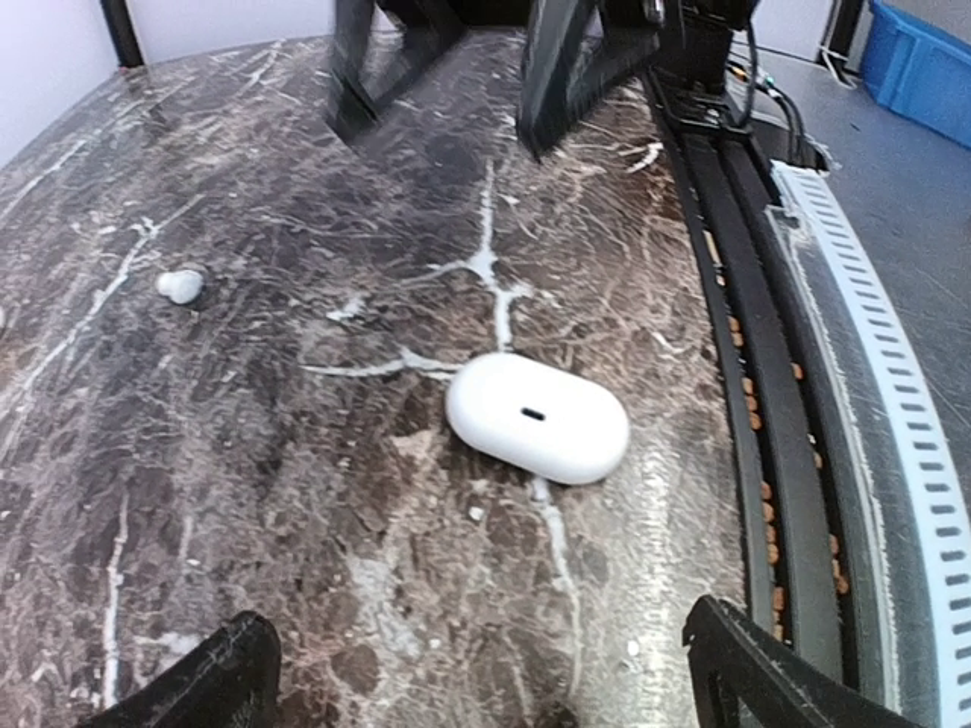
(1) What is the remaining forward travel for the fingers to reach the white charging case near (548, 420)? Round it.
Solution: 0.09 m.
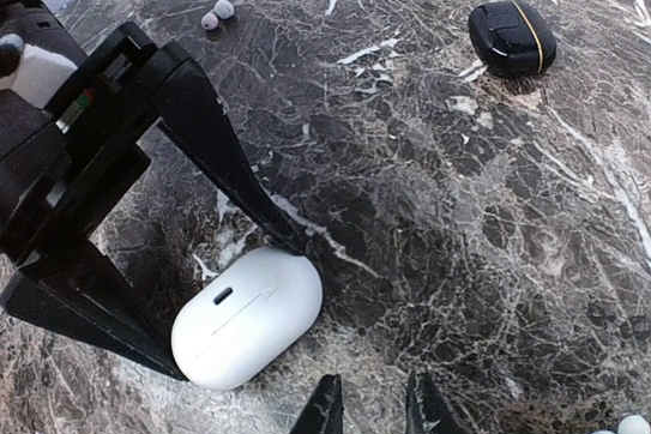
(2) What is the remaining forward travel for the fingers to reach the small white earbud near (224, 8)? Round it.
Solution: 0.24 m.
